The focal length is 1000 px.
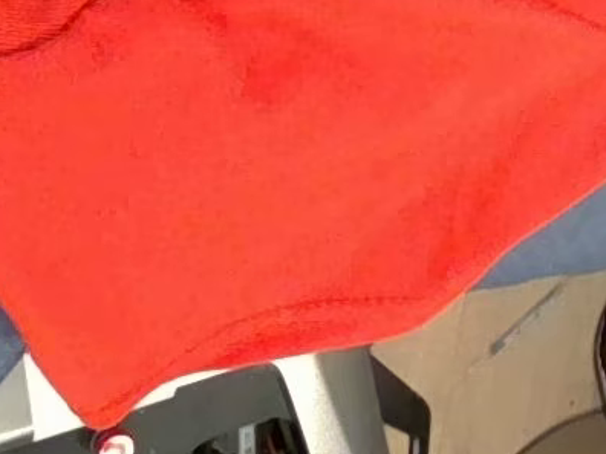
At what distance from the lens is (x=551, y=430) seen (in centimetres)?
131.6

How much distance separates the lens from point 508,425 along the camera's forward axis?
4.158ft

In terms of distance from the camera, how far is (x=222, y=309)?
8.73 inches

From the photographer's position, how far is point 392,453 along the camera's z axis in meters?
0.850

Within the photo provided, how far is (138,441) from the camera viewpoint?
26.23 inches

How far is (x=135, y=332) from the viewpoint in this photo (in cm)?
21.0

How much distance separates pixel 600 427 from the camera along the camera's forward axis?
1367 millimetres
